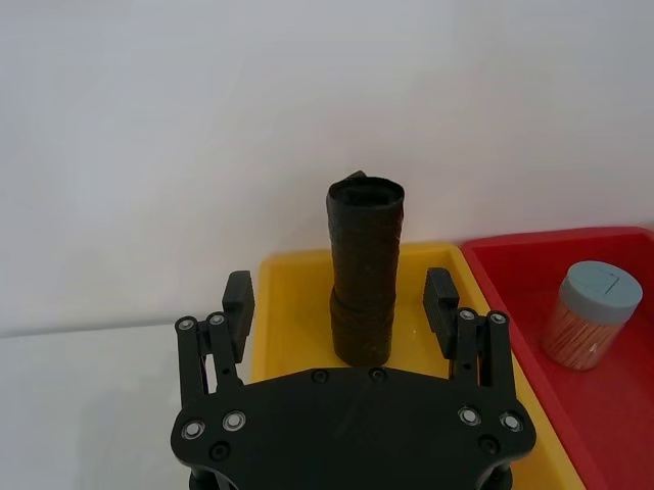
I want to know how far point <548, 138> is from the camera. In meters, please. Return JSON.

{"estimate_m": 0.319}

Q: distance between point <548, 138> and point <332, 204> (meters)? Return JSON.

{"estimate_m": 0.193}

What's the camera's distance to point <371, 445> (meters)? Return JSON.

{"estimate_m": 0.097}

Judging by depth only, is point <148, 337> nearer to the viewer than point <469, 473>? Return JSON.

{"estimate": false}

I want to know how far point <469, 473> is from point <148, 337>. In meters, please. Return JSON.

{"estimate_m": 0.384}

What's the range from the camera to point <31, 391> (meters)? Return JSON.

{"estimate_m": 0.362}

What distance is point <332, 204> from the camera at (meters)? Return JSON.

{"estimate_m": 0.258}

